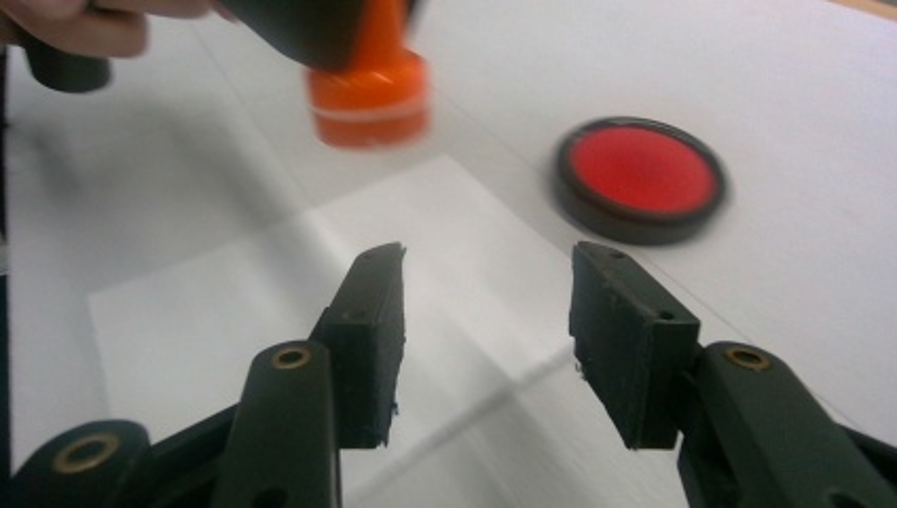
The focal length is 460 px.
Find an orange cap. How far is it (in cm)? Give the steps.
Location: (369, 98)
Opposite edges: (359, 27), (377, 145)
Size in the image = √((377 - 359)² + (145 - 27)²) = 119 px
Actual size ≈ 2.2 cm
Depth = focal length · actual size / size in the image = 460 · 2.2 / 119 = 8.5 cm
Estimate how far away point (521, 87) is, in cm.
24.9
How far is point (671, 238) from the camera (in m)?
0.17
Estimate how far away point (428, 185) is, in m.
0.20
